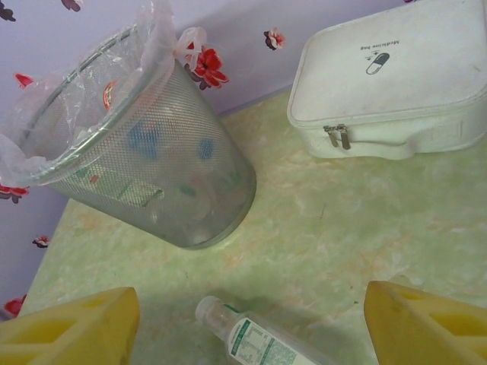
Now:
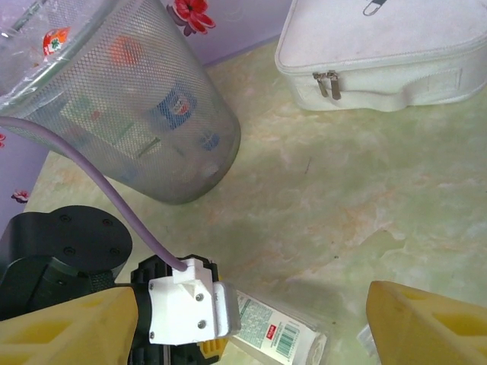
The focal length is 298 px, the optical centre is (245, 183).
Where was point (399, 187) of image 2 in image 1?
[412, 232]
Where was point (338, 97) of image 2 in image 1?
[348, 147]
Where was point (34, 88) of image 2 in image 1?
[77, 155]
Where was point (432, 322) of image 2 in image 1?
on the gripper
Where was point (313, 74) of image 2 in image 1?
[324, 127]
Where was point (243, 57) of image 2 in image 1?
[255, 107]
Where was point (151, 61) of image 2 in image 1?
[178, 123]
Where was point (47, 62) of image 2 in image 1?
[91, 132]
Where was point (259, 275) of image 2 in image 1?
[280, 322]
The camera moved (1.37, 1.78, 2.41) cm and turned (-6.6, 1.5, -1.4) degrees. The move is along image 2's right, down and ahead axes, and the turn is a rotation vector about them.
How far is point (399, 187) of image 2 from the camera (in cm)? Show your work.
Match in image 1: (412, 232)
Lens distortion: small
Without the rotation = (412, 232) rotated by (6.6, -1.5, 1.4) degrees = (399, 201)
Disparity in y = 201 − 187 = 14 px
Pixels from centre = 201 − 183 = 18 px
Depth = (focal length × move down − pixels from centre × move ahead) ÷ disparity = (298 × 1.78 − 18 × 2.41) ÷ 14 = (530.44 − 43.38) ÷ 14 = 487.06 ÷ 14 = 34.8 cm
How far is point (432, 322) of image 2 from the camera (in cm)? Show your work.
Match in image 1: it moves with the camera, so can't triangulate
Depth by eye ≈ 6.5 cm
